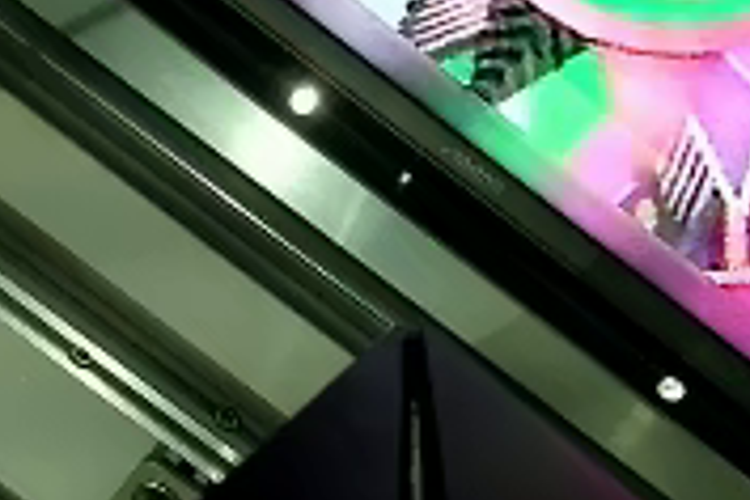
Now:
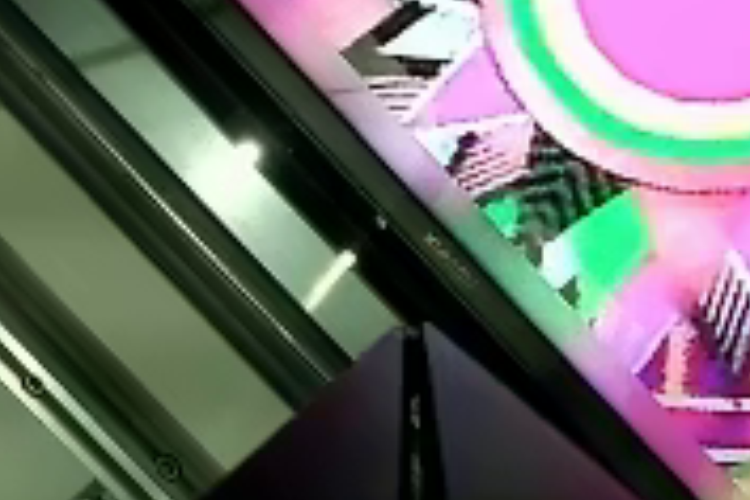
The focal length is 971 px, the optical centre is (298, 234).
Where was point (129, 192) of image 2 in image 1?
[139, 151]
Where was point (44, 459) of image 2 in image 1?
[106, 428]
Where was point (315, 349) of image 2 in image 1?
[351, 281]
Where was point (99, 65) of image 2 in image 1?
[88, 28]
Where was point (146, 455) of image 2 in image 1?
[203, 410]
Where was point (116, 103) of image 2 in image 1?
[112, 65]
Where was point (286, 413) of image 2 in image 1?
[332, 348]
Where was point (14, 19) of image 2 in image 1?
out of view
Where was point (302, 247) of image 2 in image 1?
[321, 180]
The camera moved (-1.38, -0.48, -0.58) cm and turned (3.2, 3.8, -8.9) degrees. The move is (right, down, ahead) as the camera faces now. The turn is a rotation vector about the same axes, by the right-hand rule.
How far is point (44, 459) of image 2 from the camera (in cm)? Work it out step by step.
Match in image 1: (106, 428)
Lens distortion: small
With the camera's turn undone = (106, 428) rotated by (-3.2, -3.8, 8.9) degrees = (3, 450)
Shift in x = 3 - 44 = -41 px
Pixels from centre = 3 - 298 = -295 px
Depth = (focal length · move right - pixels from centre · move ahead) / shift = (971 · (-1.38) - (-295) · (-0.58)) / (-41) = (-1339.98 - 171.1) / (-41) = -1511.08 / (-41) = 36.9 cm
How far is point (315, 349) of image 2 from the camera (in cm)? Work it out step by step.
Match in image 1: (351, 281)
Lens distortion: small
With the camera's turn undone = (351, 281) rotated by (-3.2, -3.8, 8.9) degrees = (275, 338)
Shift in x = 275 - 315 = -40 px
Pixels from centre = 275 - 298 = -23 px
Depth = (focal length · move right - pixels from centre · move ahead) / shift = (971 · (-1.38) - (-23) · (-0.58)) / (-40) = (-1339.98 - 13.34) / (-40) = -1353.32 / (-40) = 33.8 cm
